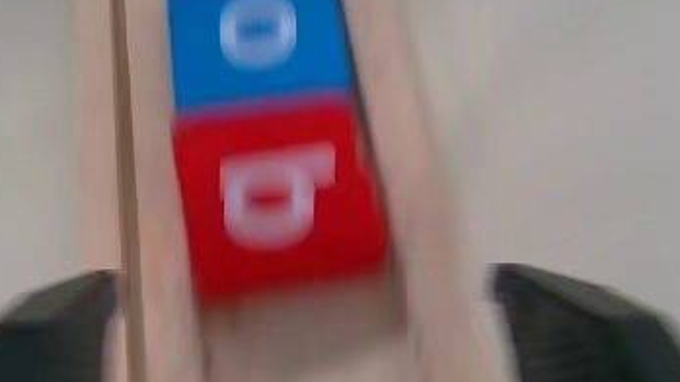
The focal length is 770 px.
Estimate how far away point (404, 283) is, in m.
0.121
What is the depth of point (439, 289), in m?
0.120
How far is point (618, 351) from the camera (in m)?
0.072
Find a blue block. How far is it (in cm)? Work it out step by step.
Position in the image: (236, 10)
Opposite edges: (173, 43), (341, 24)
Apparent size = sqrt((341 - 173)^2 + (43 - 24)^2) = 169 px
Real size: about 3.1 cm
Distance = focal length * real size / apparent size = 770 * 3.1 / 169 = 14.1 cm
